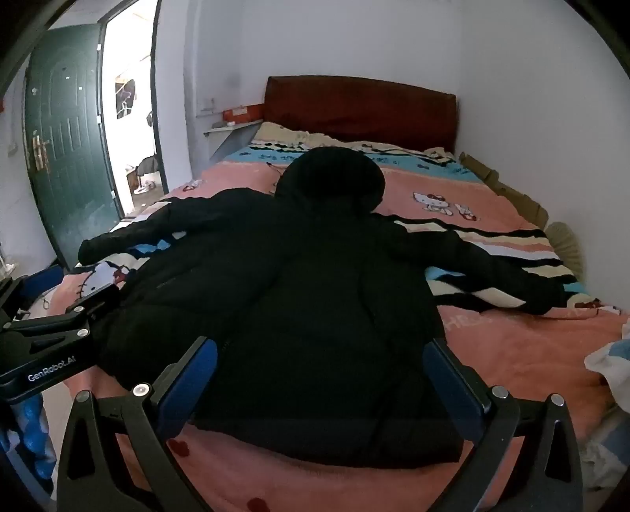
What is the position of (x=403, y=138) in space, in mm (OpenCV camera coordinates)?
(597, -935, 1504)

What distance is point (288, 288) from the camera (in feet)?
1.066

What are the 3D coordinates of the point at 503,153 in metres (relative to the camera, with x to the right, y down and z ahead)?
(0.939, -0.587, 0.875)

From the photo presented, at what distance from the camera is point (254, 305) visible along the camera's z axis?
290 mm

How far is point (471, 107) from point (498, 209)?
96.9cm

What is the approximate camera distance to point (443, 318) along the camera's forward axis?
310 millimetres

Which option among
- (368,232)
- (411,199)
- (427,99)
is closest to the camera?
(368,232)

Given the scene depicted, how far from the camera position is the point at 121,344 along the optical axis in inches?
8.02

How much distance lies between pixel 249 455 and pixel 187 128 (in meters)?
1.625

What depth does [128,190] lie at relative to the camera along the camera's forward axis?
5.664 ft

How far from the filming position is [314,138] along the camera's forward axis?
1.498m

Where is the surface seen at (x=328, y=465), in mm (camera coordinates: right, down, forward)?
(8, 195, 182)

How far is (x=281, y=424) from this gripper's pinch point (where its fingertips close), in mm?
109

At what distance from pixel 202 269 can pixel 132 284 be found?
139 mm

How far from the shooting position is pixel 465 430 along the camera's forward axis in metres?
0.061

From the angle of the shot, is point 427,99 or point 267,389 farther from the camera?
point 427,99

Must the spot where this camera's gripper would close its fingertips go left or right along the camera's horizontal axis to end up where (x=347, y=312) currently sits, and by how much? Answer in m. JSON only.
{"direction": "right", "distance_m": 0.031}

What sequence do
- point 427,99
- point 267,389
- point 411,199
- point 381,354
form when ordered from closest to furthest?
point 267,389 → point 381,354 → point 411,199 → point 427,99

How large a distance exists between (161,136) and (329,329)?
167.2 cm

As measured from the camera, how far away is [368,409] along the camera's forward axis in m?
0.178

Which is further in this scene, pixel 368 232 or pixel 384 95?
pixel 384 95

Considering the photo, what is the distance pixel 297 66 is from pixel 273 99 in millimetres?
343

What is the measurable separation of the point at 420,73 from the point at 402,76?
0.155 meters

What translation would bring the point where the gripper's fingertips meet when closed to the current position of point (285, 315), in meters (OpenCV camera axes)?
(-0.042, 0.018, 0.146)

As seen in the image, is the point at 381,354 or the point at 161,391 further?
the point at 381,354

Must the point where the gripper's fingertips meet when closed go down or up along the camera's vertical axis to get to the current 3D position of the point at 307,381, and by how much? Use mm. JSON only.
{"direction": "down", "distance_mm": 65}

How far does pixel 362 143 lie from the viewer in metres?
1.502
